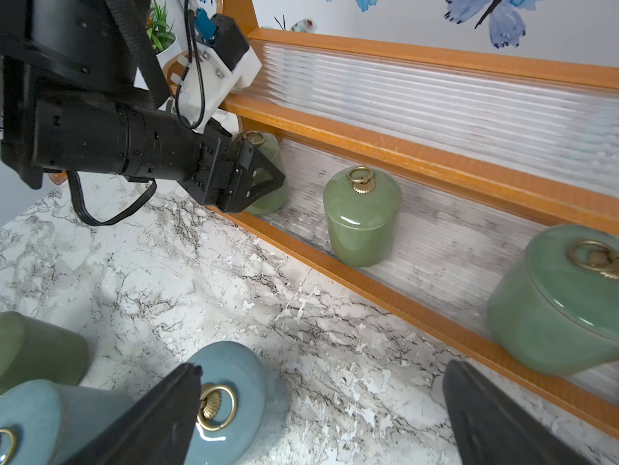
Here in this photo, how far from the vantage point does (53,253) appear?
401 mm

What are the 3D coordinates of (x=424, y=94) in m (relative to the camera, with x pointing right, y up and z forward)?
(0.096, 0.107, 0.214)

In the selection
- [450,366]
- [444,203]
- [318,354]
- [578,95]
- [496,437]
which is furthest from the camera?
[444,203]

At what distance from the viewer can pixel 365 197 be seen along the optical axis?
0.23 m

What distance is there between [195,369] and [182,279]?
10.56 inches

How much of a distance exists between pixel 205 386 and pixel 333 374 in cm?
12.1

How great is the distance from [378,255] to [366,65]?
0.576ft

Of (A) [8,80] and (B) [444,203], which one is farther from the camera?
(B) [444,203]

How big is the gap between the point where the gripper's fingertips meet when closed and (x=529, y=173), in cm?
15.7

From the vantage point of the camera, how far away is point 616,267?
0.497 ft

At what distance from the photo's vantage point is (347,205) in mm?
234

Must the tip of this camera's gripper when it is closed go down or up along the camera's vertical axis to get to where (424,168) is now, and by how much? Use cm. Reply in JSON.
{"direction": "up", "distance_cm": 8.9}

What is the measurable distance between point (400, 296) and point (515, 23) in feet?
1.17

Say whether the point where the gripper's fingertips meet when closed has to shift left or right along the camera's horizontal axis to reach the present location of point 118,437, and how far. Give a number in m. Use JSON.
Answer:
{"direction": "left", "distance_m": 0.053}

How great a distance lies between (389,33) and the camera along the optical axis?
1.351 feet

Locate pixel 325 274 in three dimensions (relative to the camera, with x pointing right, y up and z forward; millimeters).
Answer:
(19, -47, 308)

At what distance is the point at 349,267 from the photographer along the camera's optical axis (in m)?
0.29

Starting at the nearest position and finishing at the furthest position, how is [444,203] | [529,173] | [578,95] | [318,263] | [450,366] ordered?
1. [450,366]
2. [529,173]
3. [578,95]
4. [318,263]
5. [444,203]

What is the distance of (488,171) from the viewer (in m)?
0.15

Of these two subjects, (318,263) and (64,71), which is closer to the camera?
(64,71)

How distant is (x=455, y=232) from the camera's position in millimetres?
306

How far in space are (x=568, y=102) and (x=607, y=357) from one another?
0.16 metres

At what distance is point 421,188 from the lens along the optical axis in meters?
0.35

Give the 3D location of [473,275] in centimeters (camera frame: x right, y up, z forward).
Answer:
(17.7, -4.3, 27.6)

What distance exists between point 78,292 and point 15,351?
12.9 cm

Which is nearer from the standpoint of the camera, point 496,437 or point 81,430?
point 496,437

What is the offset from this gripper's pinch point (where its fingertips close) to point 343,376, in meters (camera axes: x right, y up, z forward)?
(0.025, -0.077, 0.153)
